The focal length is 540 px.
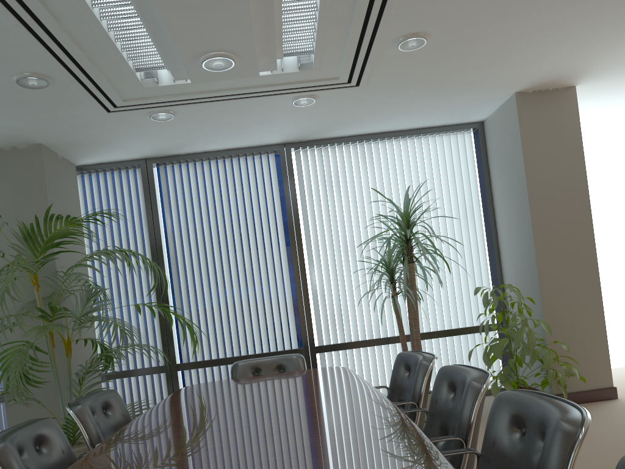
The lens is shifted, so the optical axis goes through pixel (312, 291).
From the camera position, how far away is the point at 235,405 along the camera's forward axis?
3.20 metres

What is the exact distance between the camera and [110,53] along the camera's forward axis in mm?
3454

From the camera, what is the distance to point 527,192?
5167 millimetres

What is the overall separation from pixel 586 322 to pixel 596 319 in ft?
0.33

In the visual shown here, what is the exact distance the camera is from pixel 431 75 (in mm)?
4488

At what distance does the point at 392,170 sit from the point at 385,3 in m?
2.90

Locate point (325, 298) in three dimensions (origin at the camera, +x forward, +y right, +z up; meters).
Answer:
(6.01, 0.14, -0.07)

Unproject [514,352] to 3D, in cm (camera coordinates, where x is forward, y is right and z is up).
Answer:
(490, 184, -55)

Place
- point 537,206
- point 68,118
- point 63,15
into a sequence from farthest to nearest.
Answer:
point 537,206 > point 68,118 > point 63,15

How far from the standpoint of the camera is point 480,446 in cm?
424

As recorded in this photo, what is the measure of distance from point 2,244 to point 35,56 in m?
2.19

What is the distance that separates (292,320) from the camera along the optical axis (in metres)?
6.01

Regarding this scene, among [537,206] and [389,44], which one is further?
[537,206]

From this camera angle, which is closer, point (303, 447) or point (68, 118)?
point (303, 447)

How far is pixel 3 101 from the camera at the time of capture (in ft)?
13.0

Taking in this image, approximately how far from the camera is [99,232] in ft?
19.5

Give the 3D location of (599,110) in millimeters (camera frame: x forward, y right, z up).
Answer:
(6162, 3280, 2070)

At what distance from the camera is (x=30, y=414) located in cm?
494

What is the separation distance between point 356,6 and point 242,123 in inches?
82.6

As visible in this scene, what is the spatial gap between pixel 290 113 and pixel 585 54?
2525mm

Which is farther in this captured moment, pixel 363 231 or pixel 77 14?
pixel 363 231

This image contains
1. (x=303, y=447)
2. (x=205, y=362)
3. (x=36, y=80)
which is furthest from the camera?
(x=205, y=362)

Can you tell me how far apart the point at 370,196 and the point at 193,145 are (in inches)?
78.5
